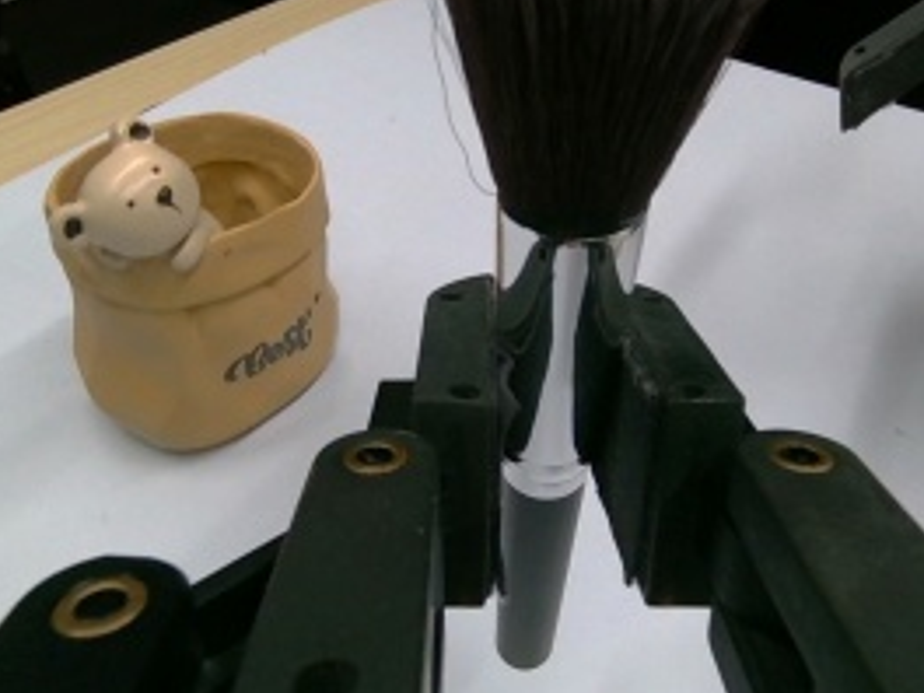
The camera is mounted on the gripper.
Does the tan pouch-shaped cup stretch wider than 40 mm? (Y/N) Y
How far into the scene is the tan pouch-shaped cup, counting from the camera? 201 mm
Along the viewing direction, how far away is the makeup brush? 68 mm
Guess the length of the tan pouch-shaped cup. 102 mm
